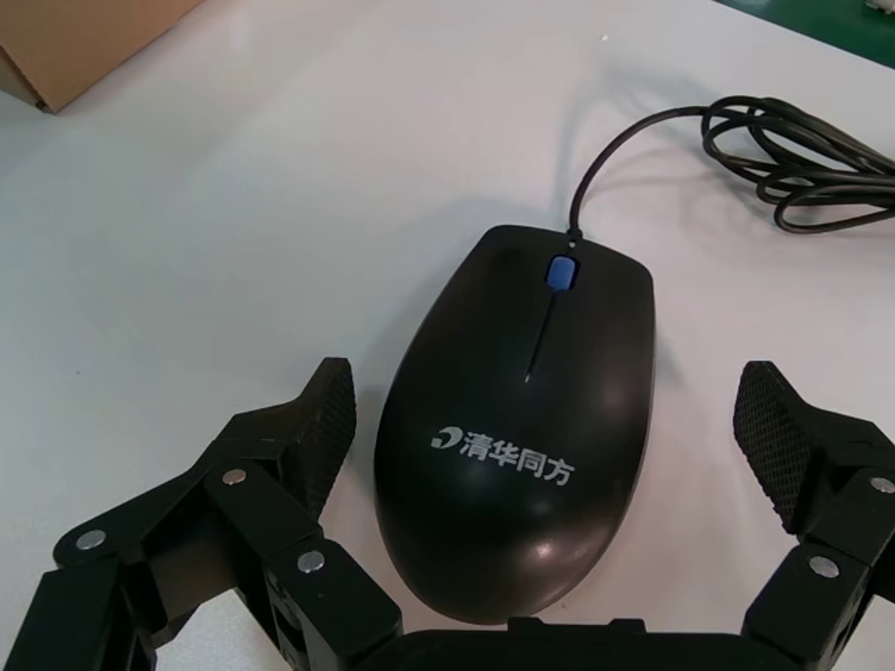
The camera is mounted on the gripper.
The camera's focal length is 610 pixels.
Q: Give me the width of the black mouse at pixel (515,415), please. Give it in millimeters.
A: approximately 62 mm
